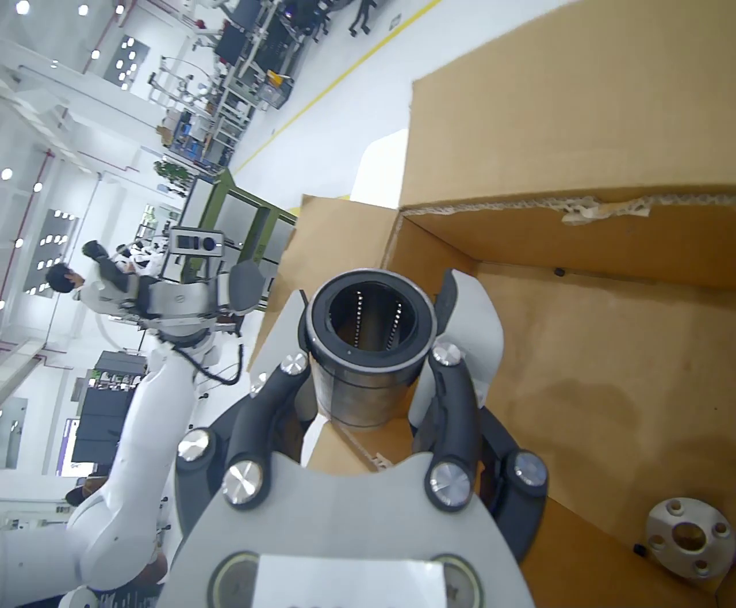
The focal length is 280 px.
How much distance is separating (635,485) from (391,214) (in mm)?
322

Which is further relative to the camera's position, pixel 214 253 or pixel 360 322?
pixel 214 253

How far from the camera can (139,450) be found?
1.203 ft

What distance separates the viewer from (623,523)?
20.2 centimetres

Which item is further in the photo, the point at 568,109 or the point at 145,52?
the point at 145,52

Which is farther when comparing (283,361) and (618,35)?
(618,35)

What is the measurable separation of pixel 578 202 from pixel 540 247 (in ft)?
0.305

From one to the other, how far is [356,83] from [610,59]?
9.552 ft

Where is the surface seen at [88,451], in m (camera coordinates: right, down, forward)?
(-3.610, 2.064, 3.566)

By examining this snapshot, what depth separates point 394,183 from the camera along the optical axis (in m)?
0.552

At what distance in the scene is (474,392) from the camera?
7.9 centimetres

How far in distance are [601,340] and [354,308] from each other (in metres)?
0.266

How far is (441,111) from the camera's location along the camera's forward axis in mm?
231

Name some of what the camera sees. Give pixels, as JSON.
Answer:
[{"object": "metal flange", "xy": [685, 536]}, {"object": "steel linear bearing", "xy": [369, 345]}]

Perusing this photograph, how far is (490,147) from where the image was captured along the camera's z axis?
19.5 centimetres

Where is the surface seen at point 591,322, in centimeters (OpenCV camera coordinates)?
(23.3, 2.3, 25.6)

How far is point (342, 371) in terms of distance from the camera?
94 millimetres

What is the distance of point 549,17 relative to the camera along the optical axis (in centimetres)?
15.6
